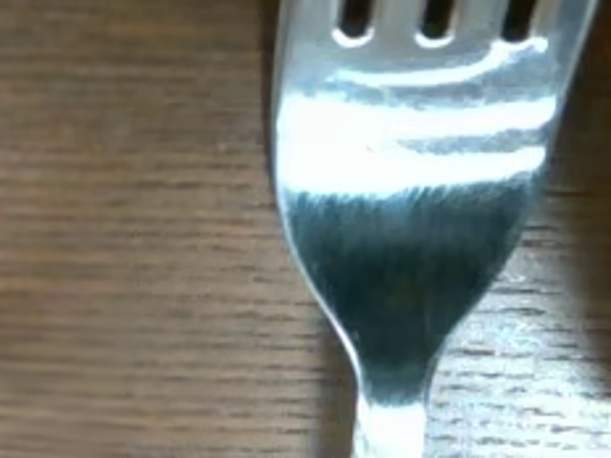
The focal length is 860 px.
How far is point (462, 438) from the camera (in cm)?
10.6
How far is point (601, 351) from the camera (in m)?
0.098
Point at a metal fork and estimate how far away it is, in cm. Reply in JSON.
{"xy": [414, 111], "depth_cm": 7.5}
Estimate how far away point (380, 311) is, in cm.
8.7
